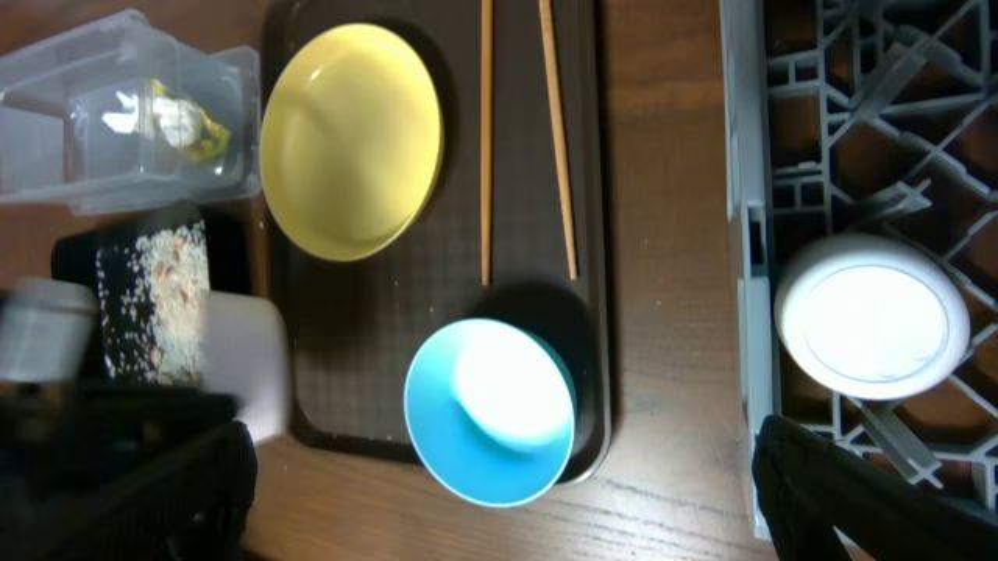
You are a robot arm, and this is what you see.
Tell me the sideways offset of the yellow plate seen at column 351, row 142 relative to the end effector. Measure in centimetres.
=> 11.9 cm to the left to line up with the yellow plate seen at column 351, row 142.
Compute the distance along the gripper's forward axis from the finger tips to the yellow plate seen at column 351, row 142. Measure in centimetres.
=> 34.8 cm forward.
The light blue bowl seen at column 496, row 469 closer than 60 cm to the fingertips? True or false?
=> true
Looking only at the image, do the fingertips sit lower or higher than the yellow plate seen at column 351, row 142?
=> The fingertips are lower in the image.
